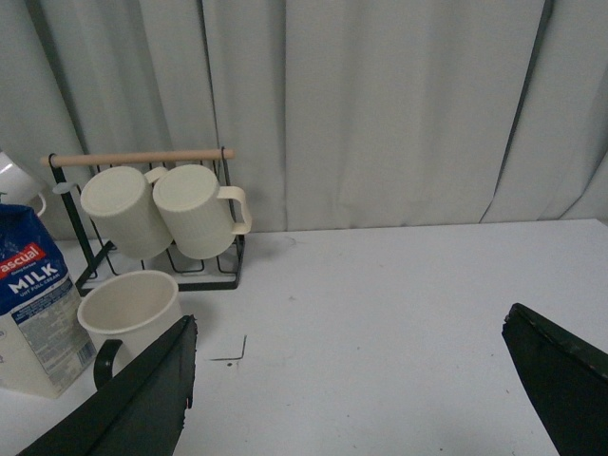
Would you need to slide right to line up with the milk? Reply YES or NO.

NO.

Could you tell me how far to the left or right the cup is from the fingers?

Approximately 20 centimetres to the left.

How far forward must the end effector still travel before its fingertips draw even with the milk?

About 18 centimetres, forward only.

